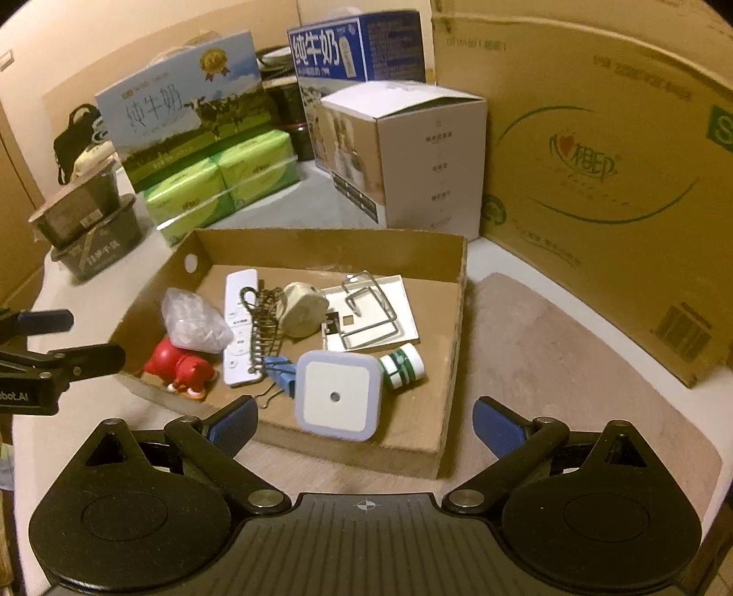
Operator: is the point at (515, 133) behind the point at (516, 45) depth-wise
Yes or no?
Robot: Yes
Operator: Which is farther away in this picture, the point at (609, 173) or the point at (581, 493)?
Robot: The point at (609, 173)
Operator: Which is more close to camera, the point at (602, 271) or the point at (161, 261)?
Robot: The point at (602, 271)
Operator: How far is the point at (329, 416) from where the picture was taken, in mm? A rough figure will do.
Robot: 245mm
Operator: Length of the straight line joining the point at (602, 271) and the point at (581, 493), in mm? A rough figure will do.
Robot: 305mm
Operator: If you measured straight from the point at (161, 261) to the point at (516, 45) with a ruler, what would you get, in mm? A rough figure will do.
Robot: 551mm
